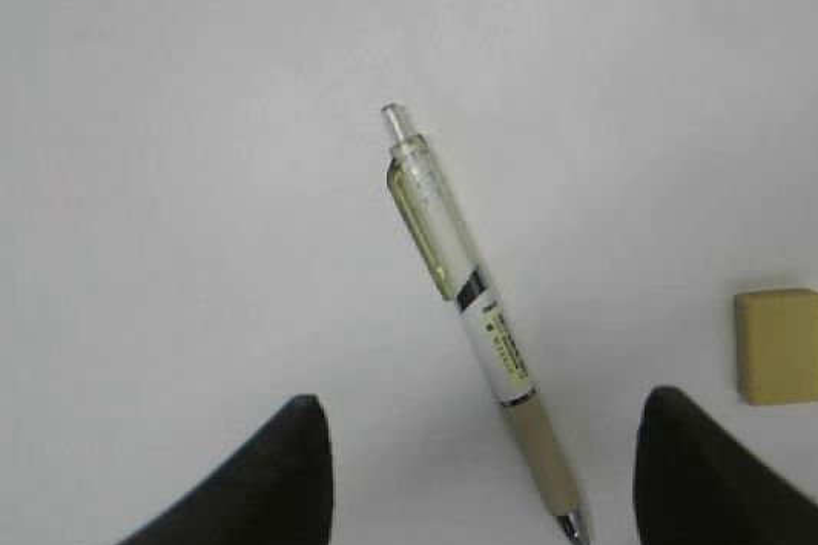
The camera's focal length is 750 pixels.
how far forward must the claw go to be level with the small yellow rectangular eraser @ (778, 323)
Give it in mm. Approximately 86 mm.
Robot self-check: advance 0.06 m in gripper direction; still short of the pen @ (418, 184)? Yes.
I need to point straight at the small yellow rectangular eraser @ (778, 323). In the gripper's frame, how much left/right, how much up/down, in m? Right by 0.083 m, down by 0.022 m.
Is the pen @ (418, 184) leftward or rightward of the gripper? Left.
